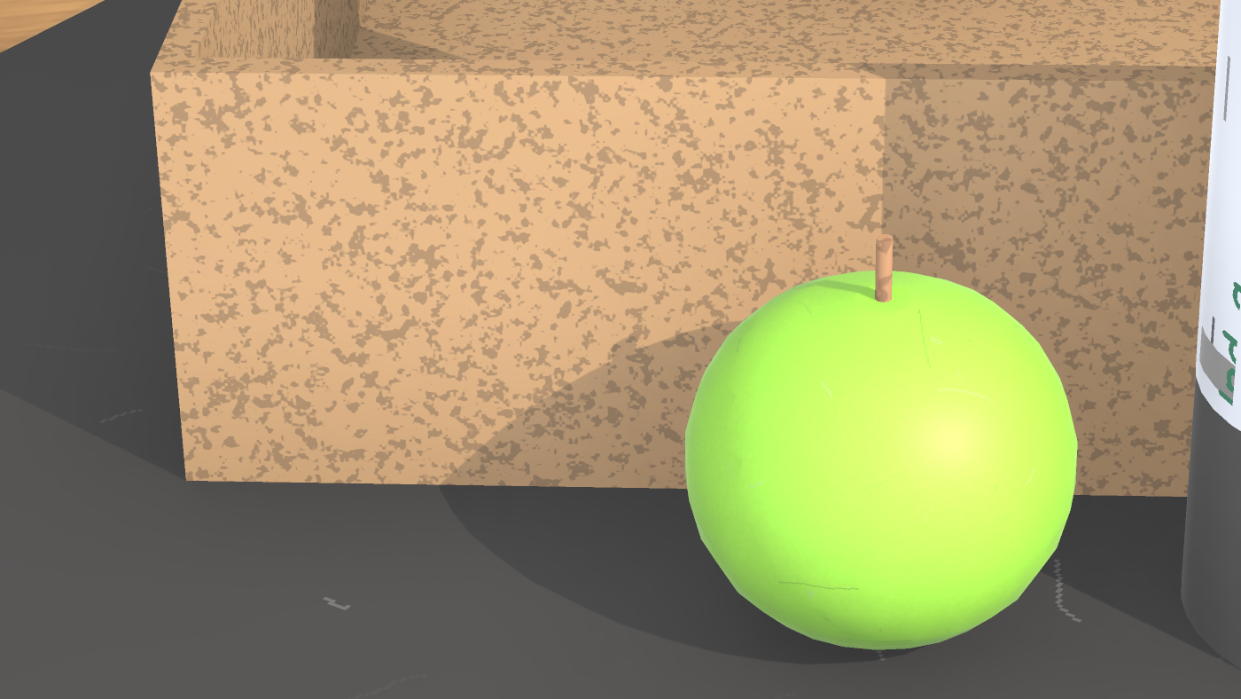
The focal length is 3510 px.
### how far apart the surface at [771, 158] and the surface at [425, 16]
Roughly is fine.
approx. 22 centimeters

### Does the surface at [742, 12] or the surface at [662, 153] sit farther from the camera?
the surface at [742, 12]

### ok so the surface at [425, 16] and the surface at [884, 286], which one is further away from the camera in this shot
the surface at [425, 16]

